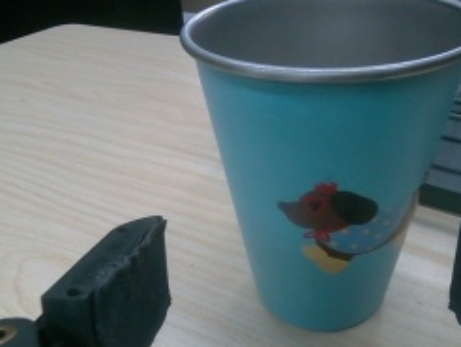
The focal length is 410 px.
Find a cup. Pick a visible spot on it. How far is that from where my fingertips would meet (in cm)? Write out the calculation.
Where the fingertips would meet: pixel (305, 235), depth ≈ 11.2 cm
Cup: pixel (338, 182), depth ≈ 11.3 cm
Ahead = object depth − fingertip depth = 11.3 − 11.2 = 0.1 cm
Right of the fingertips ≈ 0.9 cm
Down from the fingertips ≈ -1.5 cm
Distance = √(ahead² + right² + down²) = √(0.1² + 0.9² + (-1.5)²) = 1.8 cm
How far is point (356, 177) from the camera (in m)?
0.112
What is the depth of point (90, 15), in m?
1.272
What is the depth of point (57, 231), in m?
0.226
